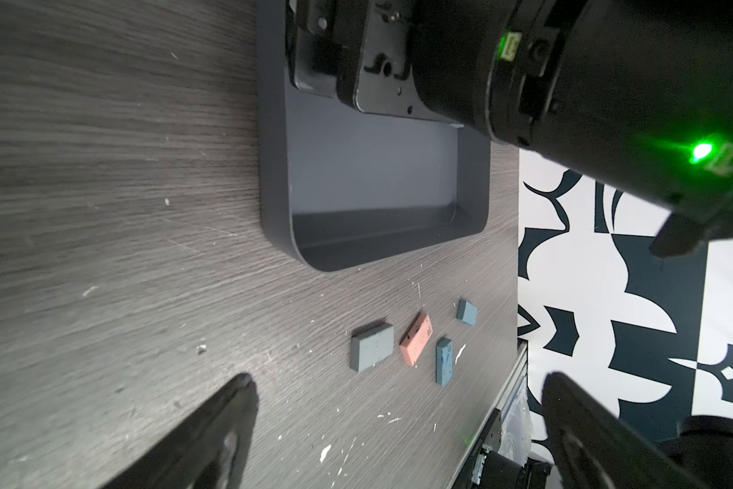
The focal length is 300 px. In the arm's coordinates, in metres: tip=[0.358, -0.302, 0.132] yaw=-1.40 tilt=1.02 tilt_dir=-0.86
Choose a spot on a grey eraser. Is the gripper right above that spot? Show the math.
Grey eraser: pixel (372, 345)
Where the gripper would land: (224, 321)
Offset right in the picture: about 0.115 m
Offset up in the picture: about -0.047 m
Picture right, in the arm's axes = (cos(yaw), sin(yaw)) = (cos(-1.40), sin(-1.40)) = (0.170, -0.985)
Picture up, in the arm's axes = (-sin(yaw), cos(yaw)) = (0.985, 0.170)
Move = offset right * picture right + offset up * picture up = 0.115 * (0.170, -0.985) + (-0.047) * (0.985, 0.170) = (-0.027, -0.121) m
New position = tip + move = (0.358, -0.302) + (-0.027, -0.121) = (0.331, -0.423) m
Length of the move = sqrt((-0.027)^2 + (-0.121)^2) = 0.124 m
Lined up (within 0.02 m)? 0.124 >= 0.02, so no
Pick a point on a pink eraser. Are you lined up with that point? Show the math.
Pink eraser: pixel (417, 337)
Where the gripper would land: (224, 321)
Offset right in the picture: about 0.185 m
Offset up in the picture: about -0.062 m
Picture right, in the arm's axes = (cos(yaw), sin(yaw)) = (cos(-1.40), sin(-1.40)) = (0.170, -0.985)
Picture up, in the arm's axes = (-sin(yaw), cos(yaw)) = (0.985, 0.170)
Move = offset right * picture right + offset up * picture up = 0.185 * (0.170, -0.985) + (-0.062) * (0.985, 0.170) = (-0.030, -0.193) m
New position = tip + move = (0.358, -0.302) + (-0.030, -0.193) = (0.328, -0.495) m
Length of the move = sqrt((-0.030)^2 + (-0.193)^2) = 0.195 m
Lined up (within 0.02 m)? 0.195 >= 0.02, so no
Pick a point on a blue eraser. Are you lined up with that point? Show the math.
Blue eraser: pixel (444, 347)
Where the gripper would land: (224, 321)
Offset right in the picture: about 0.249 m
Offset up in the picture: about -0.093 m
Picture right, in the arm's axes = (cos(yaw), sin(yaw)) = (cos(-1.40), sin(-1.40)) = (0.170, -0.985)
Picture up, in the arm's axes = (-sin(yaw), cos(yaw)) = (0.985, 0.170)
Move = offset right * picture right + offset up * picture up = 0.249 * (0.170, -0.985) + (-0.093) * (0.985, 0.170) = (-0.049, -0.261) m
New position = tip + move = (0.358, -0.302) + (-0.049, -0.261) = (0.309, -0.563) m
Length of the move = sqrt((-0.049)^2 + (-0.261)^2) = 0.266 m
Lined up (within 0.02 m)? 0.266 >= 0.02, so no
